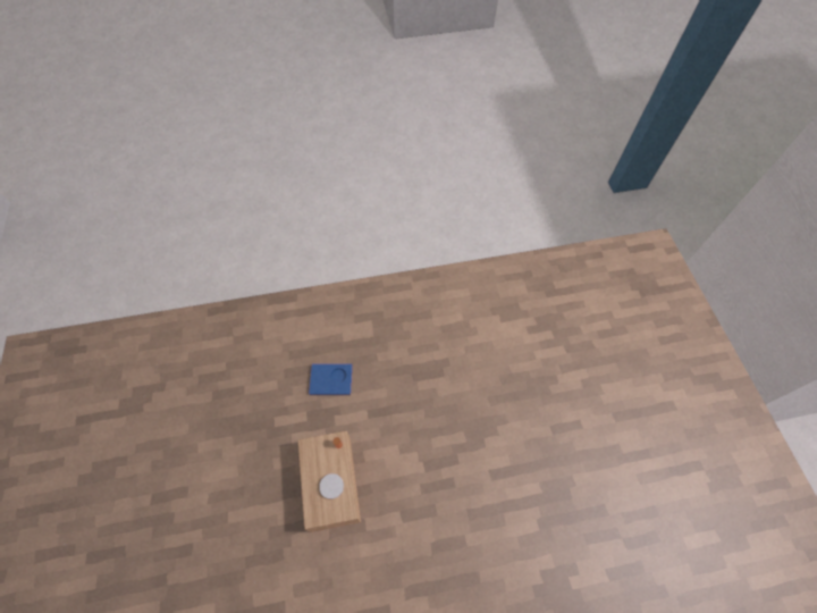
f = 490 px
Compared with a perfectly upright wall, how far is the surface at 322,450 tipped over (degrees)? 90°
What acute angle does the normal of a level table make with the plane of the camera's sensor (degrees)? 61°
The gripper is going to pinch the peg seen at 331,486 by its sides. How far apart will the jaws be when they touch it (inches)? 1 in
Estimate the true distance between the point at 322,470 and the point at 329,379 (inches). 6 in
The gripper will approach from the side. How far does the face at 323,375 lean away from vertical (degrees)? 90°
